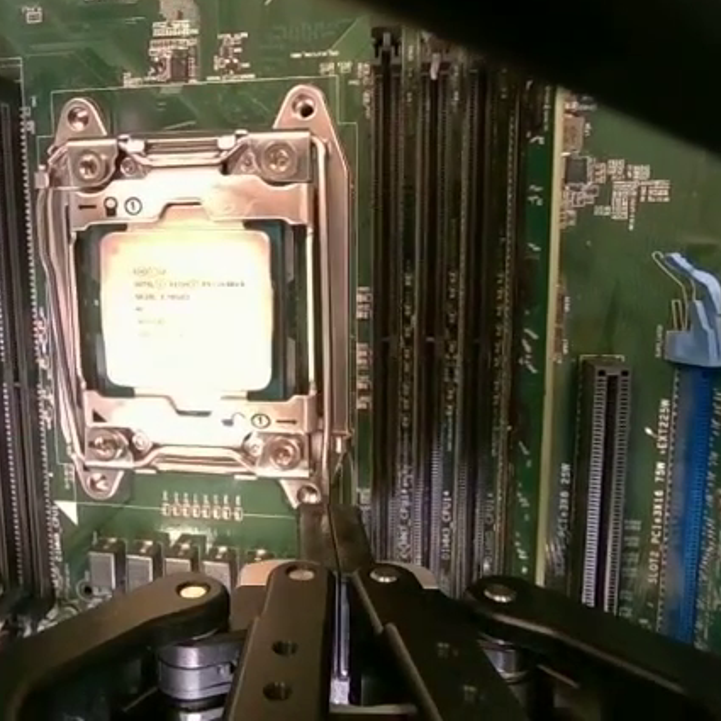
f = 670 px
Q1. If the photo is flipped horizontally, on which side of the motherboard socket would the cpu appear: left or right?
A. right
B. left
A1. A

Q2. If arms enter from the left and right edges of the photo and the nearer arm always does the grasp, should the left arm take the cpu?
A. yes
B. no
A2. A

